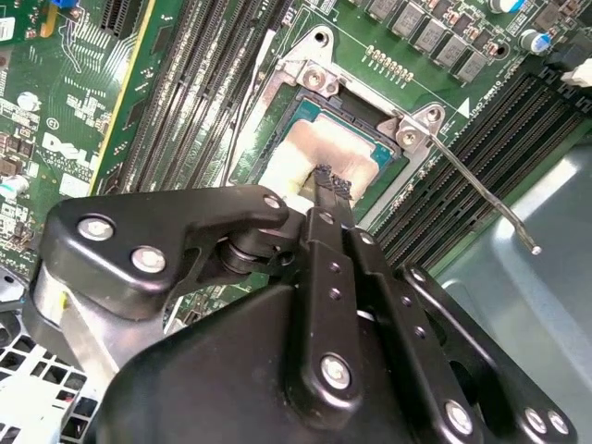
- Please compare the surface at [541, 85] and the surface at [144, 53] and say which is nearer to the camera.
- the surface at [144, 53]
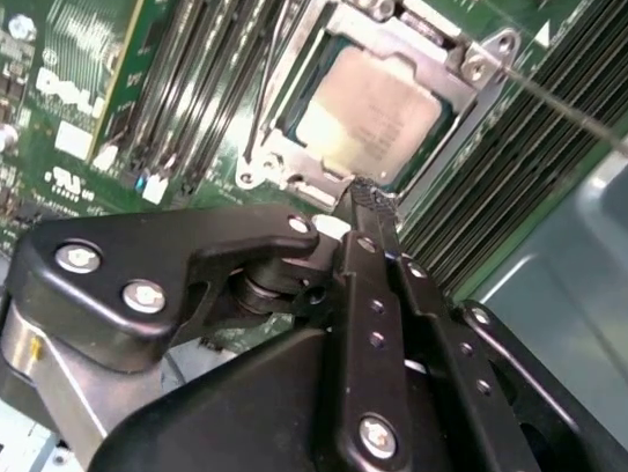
- Please compare the surface at [481, 299] and the surface at [362, 435] and say which is nearer to the camera.
- the surface at [362, 435]
